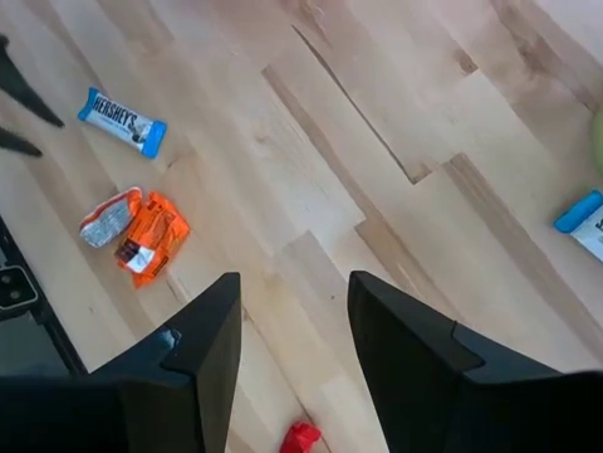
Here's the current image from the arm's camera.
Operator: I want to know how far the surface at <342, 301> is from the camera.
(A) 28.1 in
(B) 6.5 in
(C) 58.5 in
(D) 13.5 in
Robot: (D)
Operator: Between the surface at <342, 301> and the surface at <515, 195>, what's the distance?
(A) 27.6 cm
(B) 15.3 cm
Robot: (B)
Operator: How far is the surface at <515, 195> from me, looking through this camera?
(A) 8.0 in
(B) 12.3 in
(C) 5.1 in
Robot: (B)
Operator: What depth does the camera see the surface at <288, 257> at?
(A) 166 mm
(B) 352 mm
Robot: (B)
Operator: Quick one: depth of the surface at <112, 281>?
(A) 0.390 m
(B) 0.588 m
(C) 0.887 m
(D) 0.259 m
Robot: (A)
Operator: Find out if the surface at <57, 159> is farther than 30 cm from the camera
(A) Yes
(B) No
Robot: (A)
